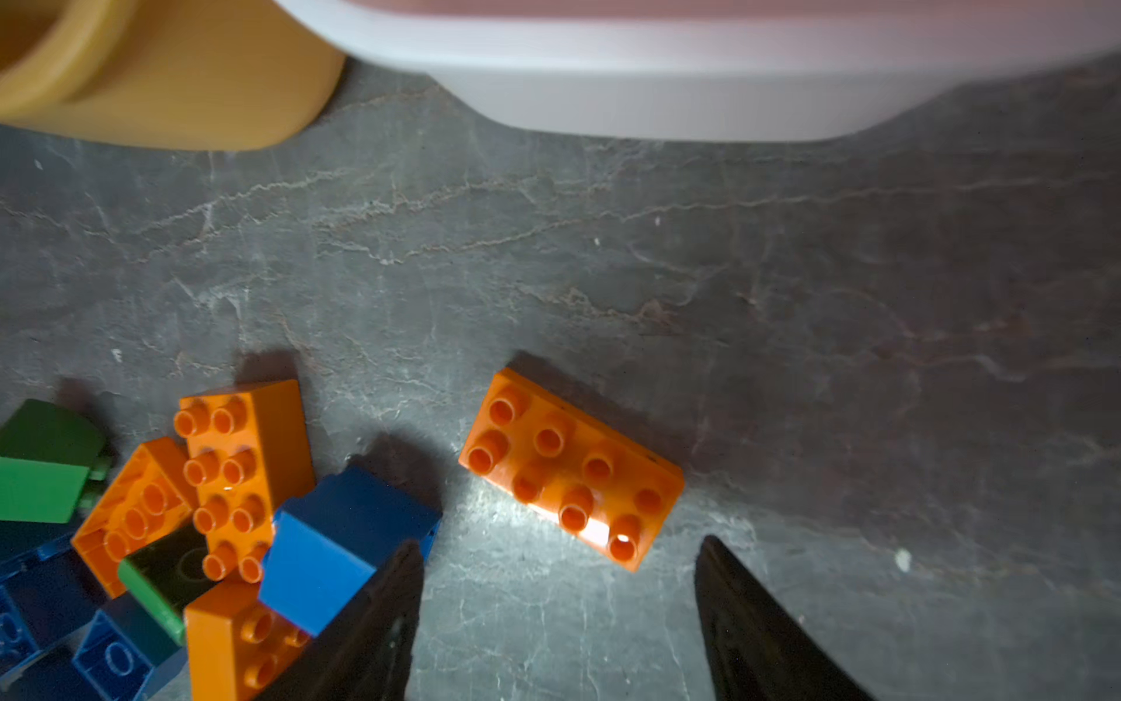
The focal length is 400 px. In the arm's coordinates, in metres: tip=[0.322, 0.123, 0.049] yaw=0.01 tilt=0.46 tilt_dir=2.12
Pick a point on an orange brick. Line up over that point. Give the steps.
Orange brick: at (539, 448)
Where the gripper would land: (568, 517)
Gap right in the picture ≈ -0.009 m
Gap up in the picture ≈ 0.018 m
Picture right, in the arm's axes = (cos(yaw), sin(yaw)) = (cos(0.01), sin(0.01)) = (1.000, 0.010)
Picture up, in the arm's axes = (-sin(yaw), cos(yaw)) = (-0.010, 1.000)
Move = gap right × picture right + gap up × picture up = -0.009 × (1.000, 0.010) + 0.018 × (-0.010, 1.000) = (-0.009, 0.018) m
Target = tip + move = (0.322, 0.123) + (-0.009, 0.018) = (0.313, 0.141) m
Distance to move = √((-0.009)² + 0.018²) = 0.02012 m
Already lined up (within 0.02 m)? 0.02012 ≥ 0.02, so no
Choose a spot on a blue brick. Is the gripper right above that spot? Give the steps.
Blue brick: at (344, 527)
Where the gripper would land: (568, 517)
Gap right in the picture ≈ -0.068 m
Gap up in the picture ≈ -0.005 m
Picture right, in the arm's axes = (cos(yaw), sin(yaw)) = (cos(0.01), sin(0.01)) = (1.000, 0.010)
Picture up, in the arm's axes = (-sin(yaw), cos(yaw)) = (-0.010, 1.000)
Move = gap right × picture right + gap up × picture up = -0.068 × (1.000, 0.010) + (-0.005) × (-0.010, 1.000) = (-0.068, -0.006) m
Target = tip + move = (0.322, 0.123) + (-0.068, -0.006) = (0.254, 0.117) m
Distance to move = √((-0.068)² + (-0.006)²) = 0.068 m
Lined up (within 0.02 m)? 0.068 ≥ 0.02, so no
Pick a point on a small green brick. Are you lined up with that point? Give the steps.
Small green brick: at (161, 575)
Where the gripper would land: (568, 517)
Gap right in the picture ≈ -0.144 m
Gap up in the picture ≈ -0.031 m
Picture right, in the arm's axes = (cos(yaw), sin(yaw)) = (cos(0.01), sin(0.01)) = (1.000, 0.010)
Picture up, in the arm's axes = (-sin(yaw), cos(yaw)) = (-0.010, 1.000)
Move = gap right × picture right + gap up × picture up = -0.144 × (1.000, 0.010) + (-0.031) × (-0.010, 1.000) = (-0.144, -0.032) m
Target = tip + move = (0.322, 0.123) + (-0.144, -0.032) = (0.178, 0.091) m
Distance to move = √((-0.144)² + (-0.032)²) = 0.148 m
Lined up (within 0.02 m)? 0.148 ≥ 0.02, so no
